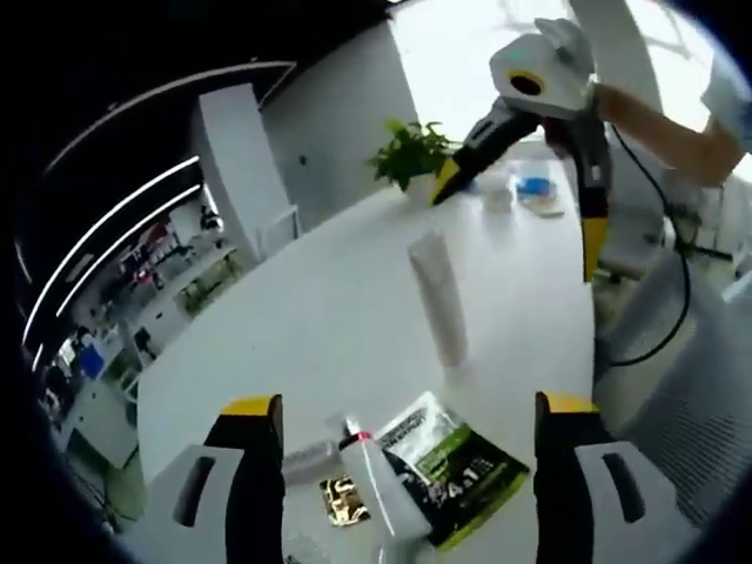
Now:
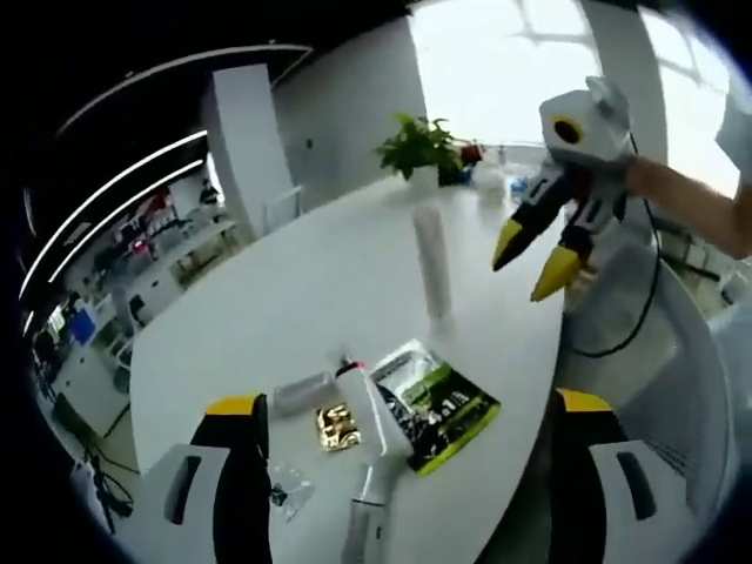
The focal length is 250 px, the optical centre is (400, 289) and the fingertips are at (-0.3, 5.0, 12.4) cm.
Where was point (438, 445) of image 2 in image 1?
[460, 521]
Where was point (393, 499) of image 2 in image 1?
out of view
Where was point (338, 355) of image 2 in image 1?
[340, 423]
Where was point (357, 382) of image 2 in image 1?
[361, 456]
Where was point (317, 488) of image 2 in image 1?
[333, 560]
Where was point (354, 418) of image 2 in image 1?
[362, 495]
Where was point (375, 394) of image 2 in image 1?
[381, 470]
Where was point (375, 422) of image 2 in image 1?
[380, 508]
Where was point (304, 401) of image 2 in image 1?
[310, 470]
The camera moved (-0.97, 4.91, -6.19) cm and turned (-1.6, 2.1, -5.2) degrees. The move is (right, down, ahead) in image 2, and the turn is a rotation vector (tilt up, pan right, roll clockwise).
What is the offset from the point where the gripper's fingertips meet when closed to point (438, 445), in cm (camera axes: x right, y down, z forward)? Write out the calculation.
Same point in image 1: (460, 521)
Lens distortion: too large to triangulate
Estimated depth ≈ 21.8 cm
Right of the camera ≈ 3.9 cm
Down from the camera ≈ 16.0 cm
Offset = (right, down, depth) - fingertips = (3.9, 16.0, 21.8) - (-0.3, 5.0, 12.4) = (4.2, 11.0, 9.4) cm
Between the fingers? no
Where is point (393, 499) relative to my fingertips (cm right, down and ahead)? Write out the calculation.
Same point in image 1: out of view, so can't triangulate
Estimated depth ≈ 17.7 cm
Right of the camera ≈ -0.7 cm
Down from the camera ≈ 20.3 cm
Offset = (right, down, depth) - fingertips = (-0.7, 20.3, 17.7) - (-0.3, 5.0, 12.4) = (-0.4, 15.3, 5.3) cm
Between the fingers? no
